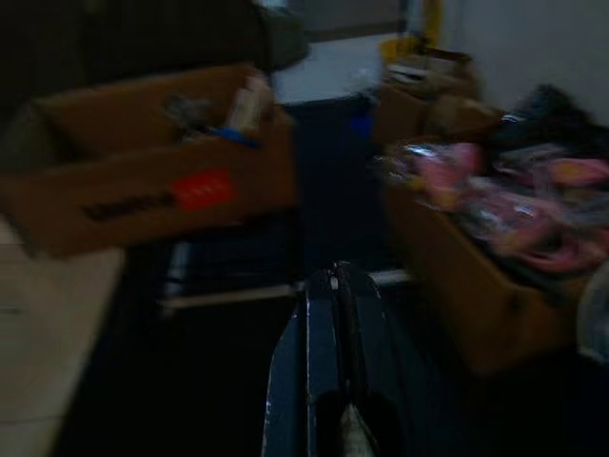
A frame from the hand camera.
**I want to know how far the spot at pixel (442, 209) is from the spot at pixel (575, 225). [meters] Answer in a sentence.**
Taking depth into account, the spot at pixel (442, 209) and the spot at pixel (575, 225) are 0.233 meters apart.

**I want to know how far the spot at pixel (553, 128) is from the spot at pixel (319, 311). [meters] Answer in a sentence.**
Taking depth into account, the spot at pixel (553, 128) and the spot at pixel (319, 311) are 1.020 meters apart.

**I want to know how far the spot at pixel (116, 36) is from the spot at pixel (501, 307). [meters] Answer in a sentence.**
Taking depth into account, the spot at pixel (116, 36) and the spot at pixel (501, 307) are 0.999 meters apart.

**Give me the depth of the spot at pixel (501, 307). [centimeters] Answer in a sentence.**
The z-distance from the camera to the spot at pixel (501, 307) is 68.1 centimeters.

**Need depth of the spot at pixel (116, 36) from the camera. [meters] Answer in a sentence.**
The depth of the spot at pixel (116, 36) is 0.897 meters.

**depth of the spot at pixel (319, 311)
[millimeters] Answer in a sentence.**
Looking through the camera, the spot at pixel (319, 311) is about 80 millimeters away.

